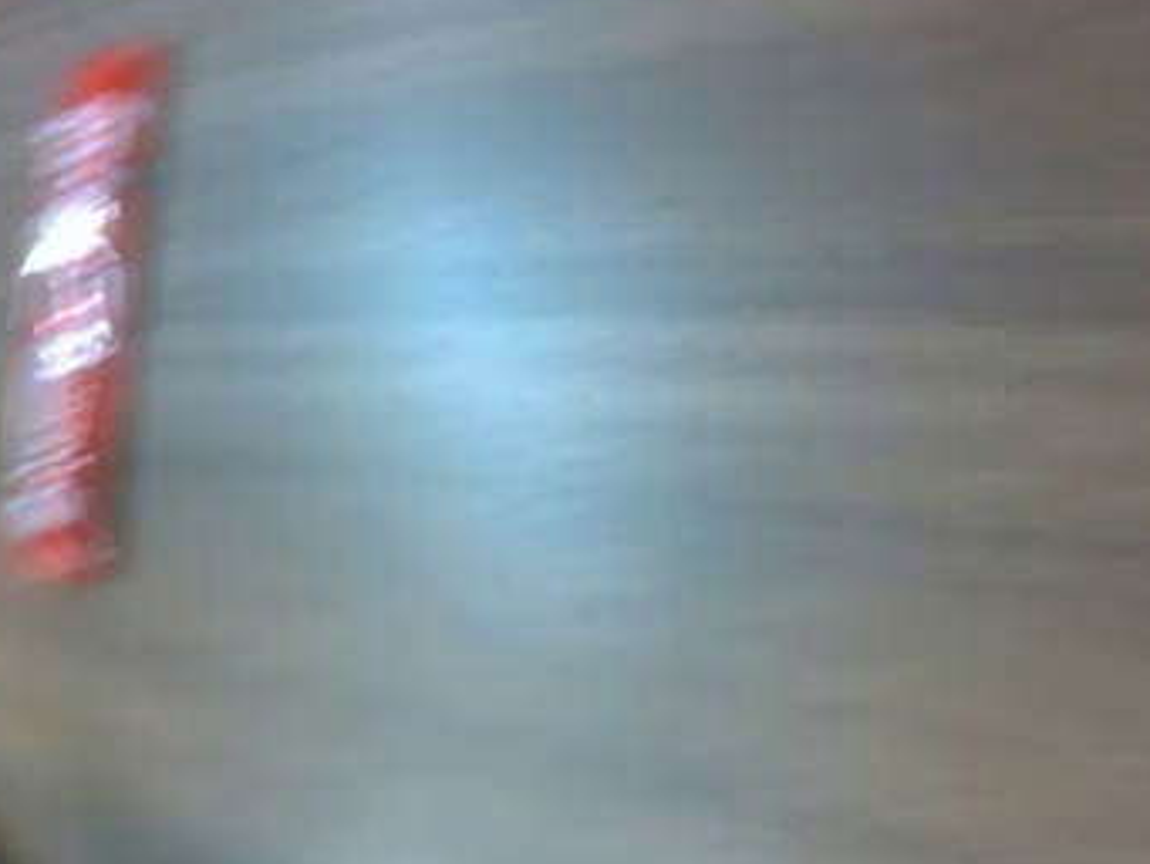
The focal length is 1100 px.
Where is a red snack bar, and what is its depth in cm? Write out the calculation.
Position in the image: (75, 285)
Edge pixels: (49, 578), (102, 50)
Span in pixels = sqrt((102 - 49)^2 + (578 - 50)^2) = 531 px
Physical span: about 15.8 cm
Distance from the camera = focal length * physical span / span in pixels = 1100 * 15.8 / 531 = 32.7 cm
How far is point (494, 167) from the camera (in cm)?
24.6
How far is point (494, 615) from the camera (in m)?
0.260
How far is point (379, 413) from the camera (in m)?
0.274
